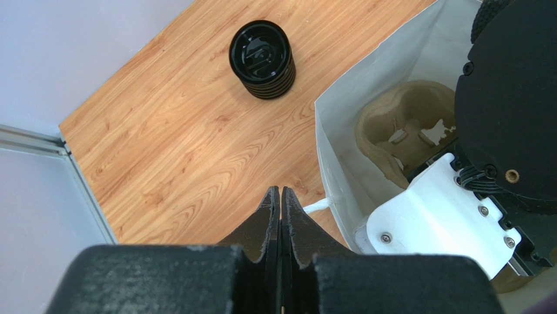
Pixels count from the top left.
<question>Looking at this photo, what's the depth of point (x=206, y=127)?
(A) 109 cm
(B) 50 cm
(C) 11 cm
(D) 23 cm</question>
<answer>B</answer>
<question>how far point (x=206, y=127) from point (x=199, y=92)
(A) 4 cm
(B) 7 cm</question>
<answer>B</answer>
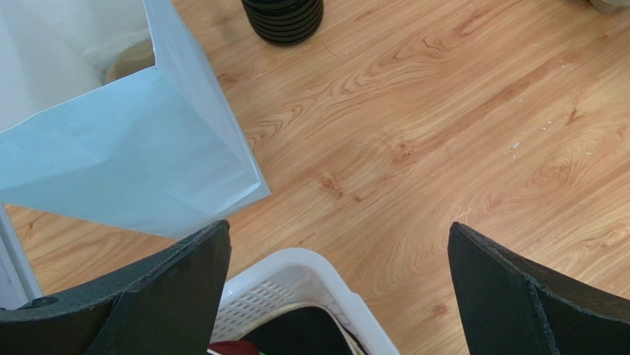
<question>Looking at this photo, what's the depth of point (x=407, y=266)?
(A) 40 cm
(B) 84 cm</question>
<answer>A</answer>
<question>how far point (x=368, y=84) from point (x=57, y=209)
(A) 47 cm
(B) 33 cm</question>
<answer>B</answer>
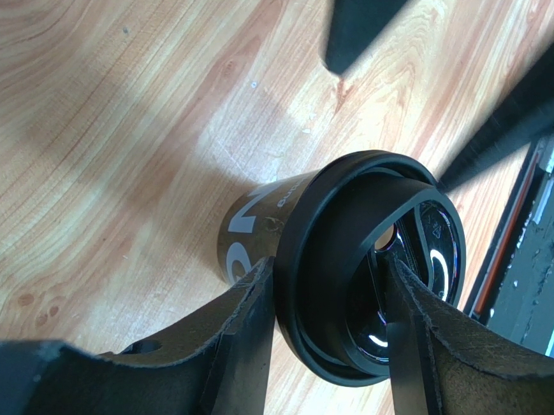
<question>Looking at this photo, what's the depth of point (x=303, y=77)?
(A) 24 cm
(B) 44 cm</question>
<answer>A</answer>
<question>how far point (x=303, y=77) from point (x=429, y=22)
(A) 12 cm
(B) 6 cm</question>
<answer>A</answer>
